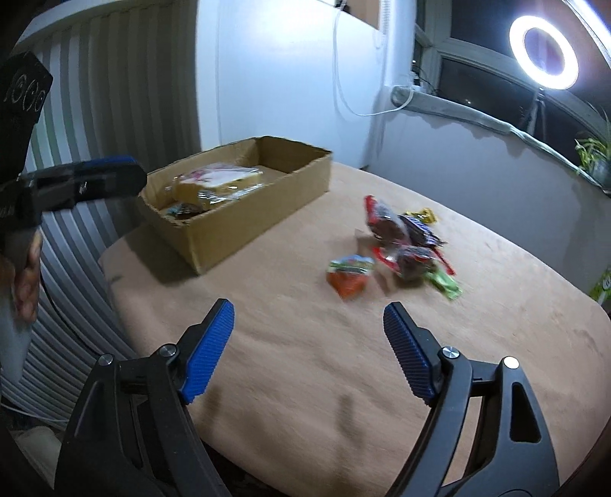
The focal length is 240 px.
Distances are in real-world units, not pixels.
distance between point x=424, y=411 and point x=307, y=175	28.3 centimeters.
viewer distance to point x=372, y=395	13.7 centimeters.
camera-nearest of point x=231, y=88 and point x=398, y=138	Point x=231, y=88.
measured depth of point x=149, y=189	27.3 centimeters.
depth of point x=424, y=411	12.2 centimeters.
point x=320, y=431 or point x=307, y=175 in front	Point x=320, y=431.
